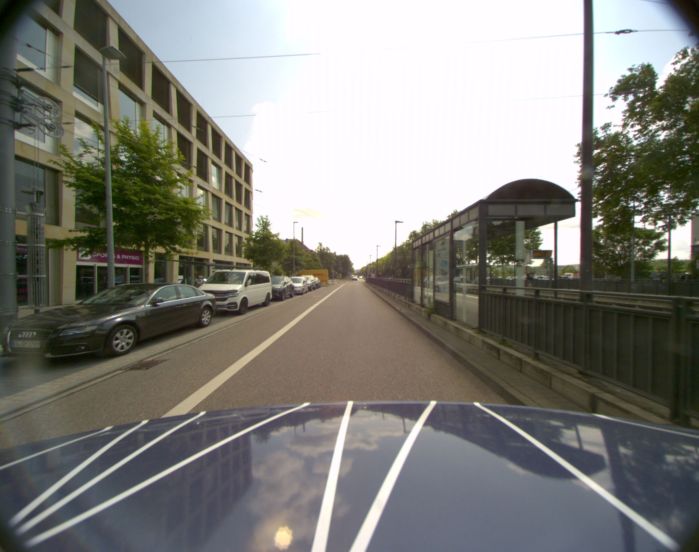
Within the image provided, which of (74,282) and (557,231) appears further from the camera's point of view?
(74,282)

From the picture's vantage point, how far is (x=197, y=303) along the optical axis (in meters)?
7.48

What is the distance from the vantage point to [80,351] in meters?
4.37

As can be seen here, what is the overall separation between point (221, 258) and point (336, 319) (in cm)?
2478

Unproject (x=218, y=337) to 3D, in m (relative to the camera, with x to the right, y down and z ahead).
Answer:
(-3.92, 1.73, 7.28)

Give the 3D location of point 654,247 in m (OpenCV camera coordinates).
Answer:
(42.00, -4.32, 33.97)

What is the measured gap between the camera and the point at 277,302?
1651 centimetres

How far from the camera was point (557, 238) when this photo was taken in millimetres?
4643

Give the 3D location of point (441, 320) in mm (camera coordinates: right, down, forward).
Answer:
(2539, 1156, 6863)

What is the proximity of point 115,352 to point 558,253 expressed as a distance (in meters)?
8.81

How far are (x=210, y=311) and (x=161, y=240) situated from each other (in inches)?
234

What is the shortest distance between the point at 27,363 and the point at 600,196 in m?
31.9

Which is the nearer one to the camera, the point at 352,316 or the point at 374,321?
the point at 374,321

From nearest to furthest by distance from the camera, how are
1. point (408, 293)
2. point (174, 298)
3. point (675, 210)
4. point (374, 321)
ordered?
point (174, 298)
point (374, 321)
point (408, 293)
point (675, 210)

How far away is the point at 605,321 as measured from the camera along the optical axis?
6.13m

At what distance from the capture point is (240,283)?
34.2ft

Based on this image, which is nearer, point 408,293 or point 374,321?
point 374,321

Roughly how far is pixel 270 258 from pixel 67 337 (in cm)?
2147

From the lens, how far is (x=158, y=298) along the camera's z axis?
663 centimetres

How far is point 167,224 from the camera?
10.7 m

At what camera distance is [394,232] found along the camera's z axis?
15.4m

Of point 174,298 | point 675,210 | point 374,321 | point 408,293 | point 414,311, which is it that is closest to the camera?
point 174,298

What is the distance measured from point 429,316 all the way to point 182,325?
22.9 feet
